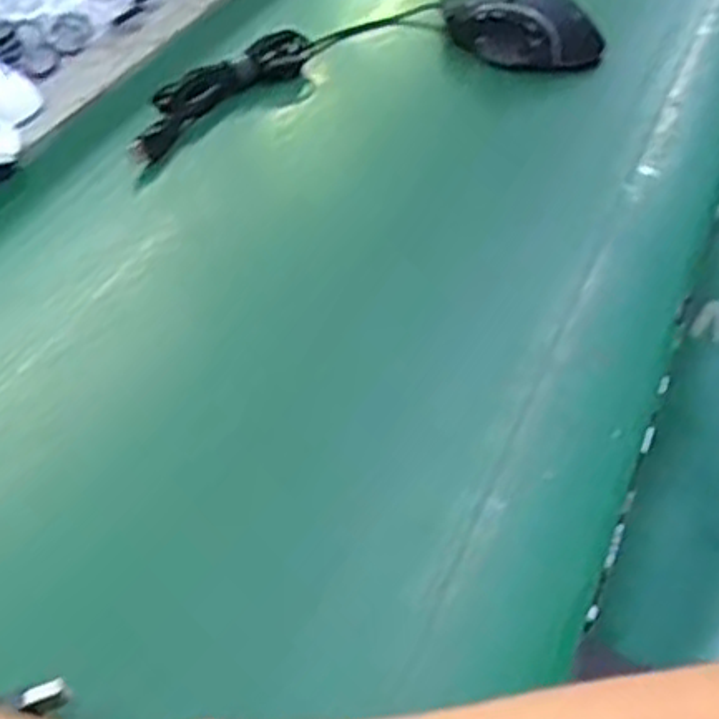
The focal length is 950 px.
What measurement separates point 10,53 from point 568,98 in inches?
15.01

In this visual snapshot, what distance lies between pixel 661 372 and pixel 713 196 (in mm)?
150

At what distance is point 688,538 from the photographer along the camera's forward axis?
379 millimetres

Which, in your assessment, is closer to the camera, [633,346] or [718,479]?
[718,479]

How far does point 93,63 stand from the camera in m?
0.658

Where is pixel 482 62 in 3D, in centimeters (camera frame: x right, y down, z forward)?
(8.4, -20.4, 65.5)

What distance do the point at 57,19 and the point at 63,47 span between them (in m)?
0.029

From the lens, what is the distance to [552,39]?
627 mm

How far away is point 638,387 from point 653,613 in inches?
4.86

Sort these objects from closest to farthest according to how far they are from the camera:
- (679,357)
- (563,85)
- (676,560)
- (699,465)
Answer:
1. (676,560)
2. (699,465)
3. (679,357)
4. (563,85)

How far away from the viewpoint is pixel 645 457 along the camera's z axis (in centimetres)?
41.9

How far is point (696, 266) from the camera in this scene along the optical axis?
491 millimetres

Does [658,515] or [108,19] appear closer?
[658,515]

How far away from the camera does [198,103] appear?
0.610 meters

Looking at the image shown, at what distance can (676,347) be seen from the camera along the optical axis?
458 mm

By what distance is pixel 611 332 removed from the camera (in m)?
0.457

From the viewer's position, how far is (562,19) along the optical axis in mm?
634

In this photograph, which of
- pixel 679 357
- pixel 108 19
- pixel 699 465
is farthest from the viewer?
pixel 108 19

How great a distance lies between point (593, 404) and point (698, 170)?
0.215m

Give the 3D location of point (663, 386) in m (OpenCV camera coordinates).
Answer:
(0.139, 0.012, 0.442)

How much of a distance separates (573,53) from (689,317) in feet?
0.799

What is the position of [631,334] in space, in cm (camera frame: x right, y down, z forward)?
(13.0, -1.2, 46.0)

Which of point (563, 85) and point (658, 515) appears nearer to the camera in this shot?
point (658, 515)
